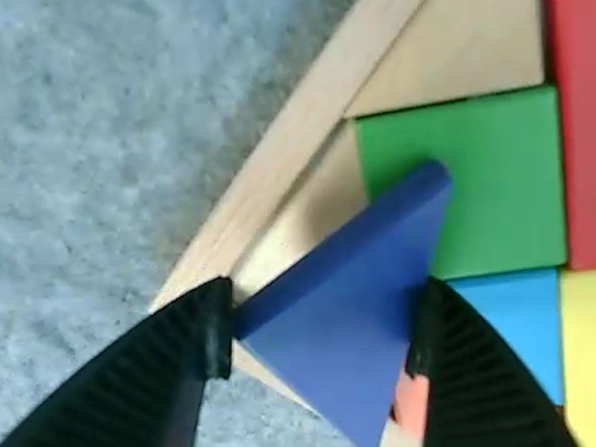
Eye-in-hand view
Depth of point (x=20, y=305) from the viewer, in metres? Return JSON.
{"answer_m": 0.154}
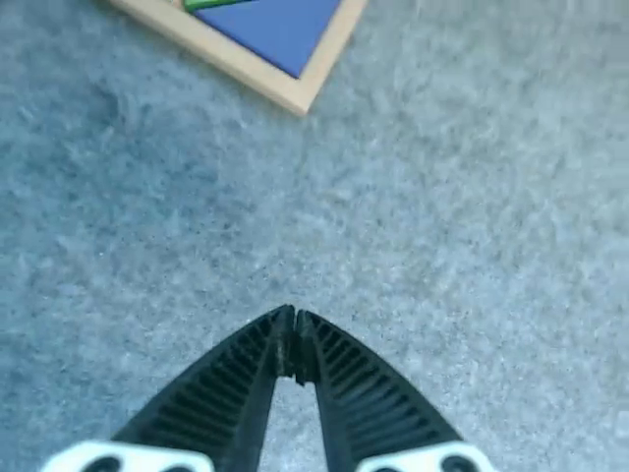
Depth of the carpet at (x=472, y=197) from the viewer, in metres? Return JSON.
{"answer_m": 0.212}
